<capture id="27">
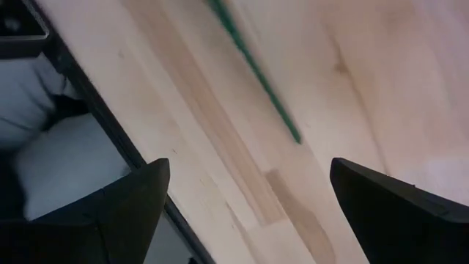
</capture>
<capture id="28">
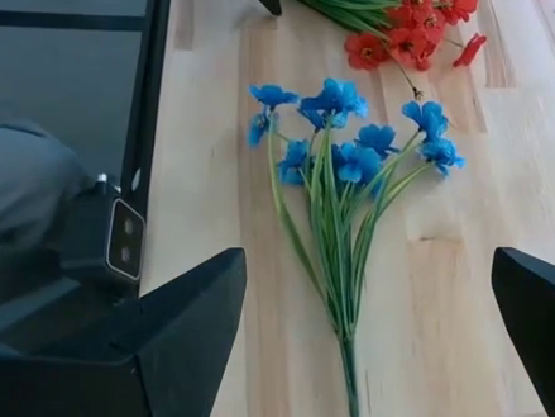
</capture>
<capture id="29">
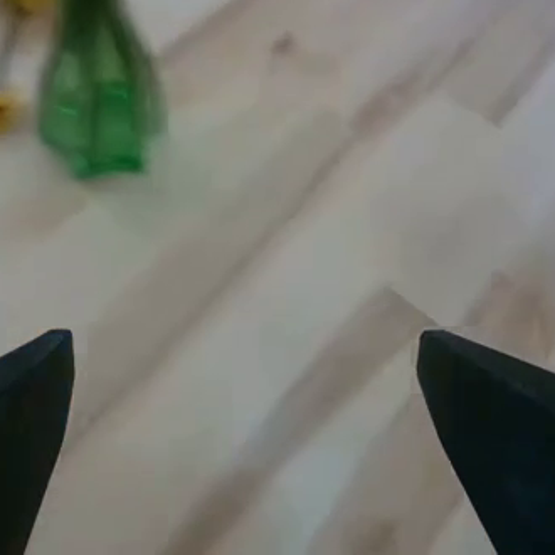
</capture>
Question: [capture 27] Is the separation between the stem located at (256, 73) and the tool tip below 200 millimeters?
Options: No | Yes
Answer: Yes

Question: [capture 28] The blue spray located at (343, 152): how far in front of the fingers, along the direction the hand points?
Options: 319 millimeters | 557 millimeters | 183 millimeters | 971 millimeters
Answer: 183 millimeters

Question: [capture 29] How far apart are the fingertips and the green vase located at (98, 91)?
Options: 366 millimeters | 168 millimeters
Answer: 168 millimeters

